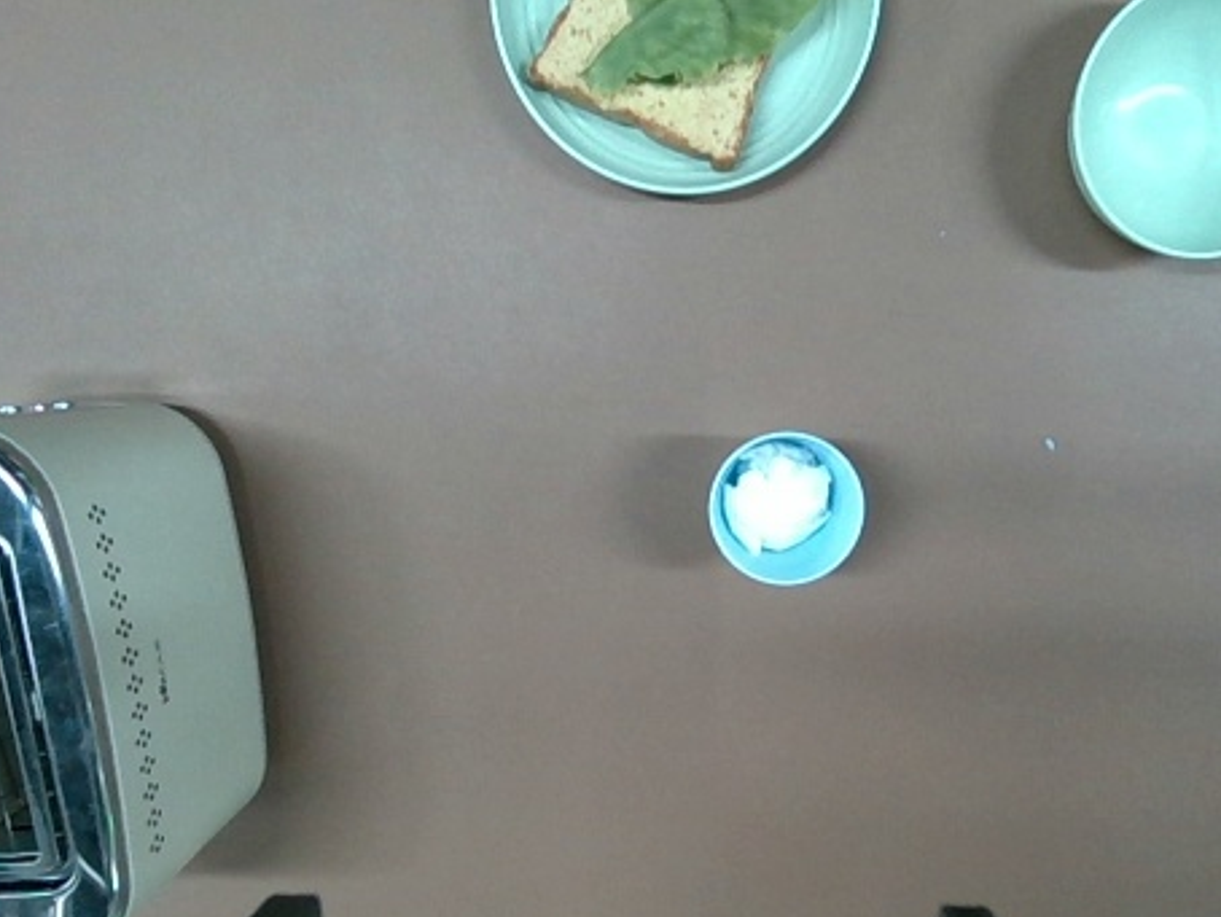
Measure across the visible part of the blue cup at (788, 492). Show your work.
Actual size ≈ 8.0 cm
Opposite edges: (788, 431), (788, 584)
Size in the image = 584 − 431 = 153 px
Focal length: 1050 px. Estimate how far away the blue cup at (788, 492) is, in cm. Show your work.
Distance = focal length × actual size / size in the image = 1050 × 8.0 / 153 = 54.9 cm
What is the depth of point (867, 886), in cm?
65.1
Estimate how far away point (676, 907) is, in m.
0.656
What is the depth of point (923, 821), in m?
0.642
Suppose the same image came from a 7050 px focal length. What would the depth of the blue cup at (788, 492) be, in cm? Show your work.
Distance = focal length × actual size / size in the image = 7050 × 8.0 / 153 = 368.6 cm
